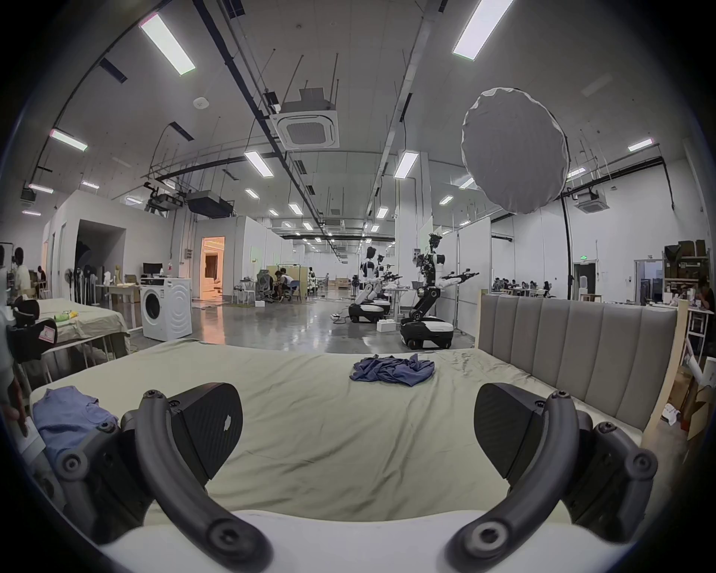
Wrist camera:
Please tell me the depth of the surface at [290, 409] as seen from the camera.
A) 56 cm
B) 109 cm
A) 56 cm
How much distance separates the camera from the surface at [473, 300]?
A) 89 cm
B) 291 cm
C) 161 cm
B) 291 cm
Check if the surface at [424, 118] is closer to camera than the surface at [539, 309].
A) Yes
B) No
B) No
